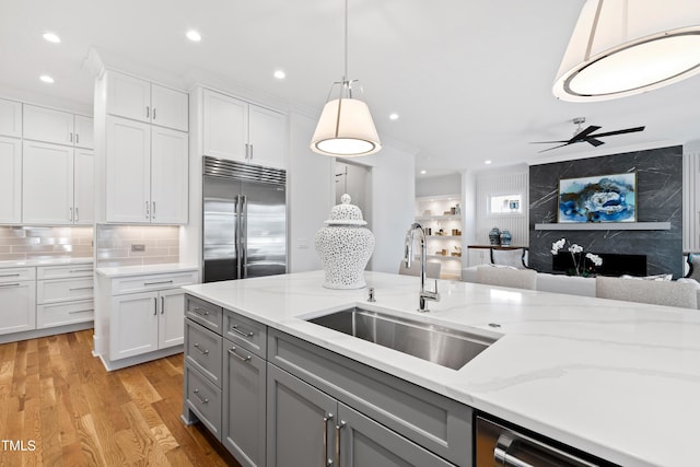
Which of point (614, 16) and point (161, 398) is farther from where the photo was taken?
point (161, 398)

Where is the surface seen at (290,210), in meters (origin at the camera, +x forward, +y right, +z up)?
(3.94, -0.73, 0.28)

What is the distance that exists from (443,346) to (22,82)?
186 inches

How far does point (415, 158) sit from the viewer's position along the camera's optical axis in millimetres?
6250

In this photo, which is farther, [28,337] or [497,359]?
[28,337]

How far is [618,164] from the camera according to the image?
605 centimetres

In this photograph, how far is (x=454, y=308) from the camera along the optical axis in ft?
4.80

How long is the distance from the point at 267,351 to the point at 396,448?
67 cm

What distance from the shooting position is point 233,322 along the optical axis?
155 centimetres

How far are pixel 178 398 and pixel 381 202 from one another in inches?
152

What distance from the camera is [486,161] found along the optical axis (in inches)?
275

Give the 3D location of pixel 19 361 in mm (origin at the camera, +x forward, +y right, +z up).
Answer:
(2932, -3015, -1166)

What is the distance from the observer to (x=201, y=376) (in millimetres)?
1815

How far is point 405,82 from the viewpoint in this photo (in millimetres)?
3375

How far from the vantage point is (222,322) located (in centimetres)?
163

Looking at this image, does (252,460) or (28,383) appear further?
(28,383)

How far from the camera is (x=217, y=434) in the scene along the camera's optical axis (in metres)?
1.68

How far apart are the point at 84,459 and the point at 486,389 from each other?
7.10 feet

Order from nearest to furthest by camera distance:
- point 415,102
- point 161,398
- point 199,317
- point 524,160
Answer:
point 199,317 < point 161,398 < point 415,102 < point 524,160

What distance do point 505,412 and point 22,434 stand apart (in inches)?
107

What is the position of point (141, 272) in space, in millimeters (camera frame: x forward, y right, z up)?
(2859, -1852, -350)

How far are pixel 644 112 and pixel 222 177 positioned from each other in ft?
17.5

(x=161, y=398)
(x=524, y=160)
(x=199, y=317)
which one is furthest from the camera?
(x=524, y=160)
